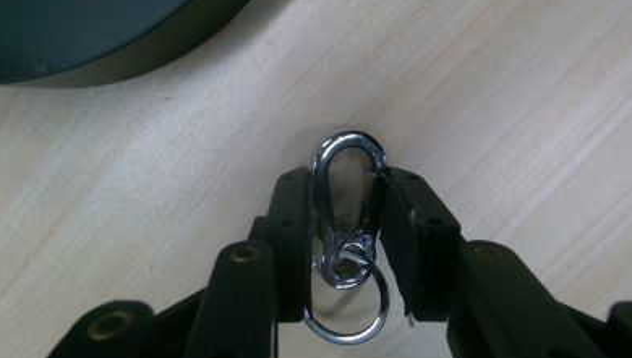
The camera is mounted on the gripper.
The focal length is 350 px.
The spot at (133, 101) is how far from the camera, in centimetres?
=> It's about 10 centimetres away.
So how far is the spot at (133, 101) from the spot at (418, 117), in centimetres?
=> Around 8 centimetres, point to point.
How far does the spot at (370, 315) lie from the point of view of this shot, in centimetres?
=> It's roughly 12 centimetres from the lens.
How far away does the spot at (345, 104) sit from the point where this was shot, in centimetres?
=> It's about 10 centimetres away.
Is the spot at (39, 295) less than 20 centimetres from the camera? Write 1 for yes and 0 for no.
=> 1
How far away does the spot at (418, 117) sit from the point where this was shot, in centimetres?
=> Looks like 11 centimetres.
